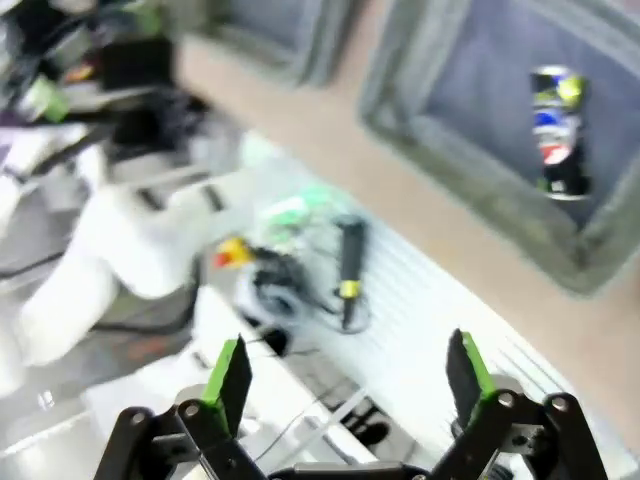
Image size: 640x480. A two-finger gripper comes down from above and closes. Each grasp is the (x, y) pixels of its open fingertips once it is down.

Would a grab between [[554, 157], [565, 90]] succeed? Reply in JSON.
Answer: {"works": false, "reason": "too_narrow"}

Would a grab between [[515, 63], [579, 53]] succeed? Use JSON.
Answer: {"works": false, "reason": "slips"}

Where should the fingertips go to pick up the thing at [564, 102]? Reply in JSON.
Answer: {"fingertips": [[530, 130], [593, 131]]}

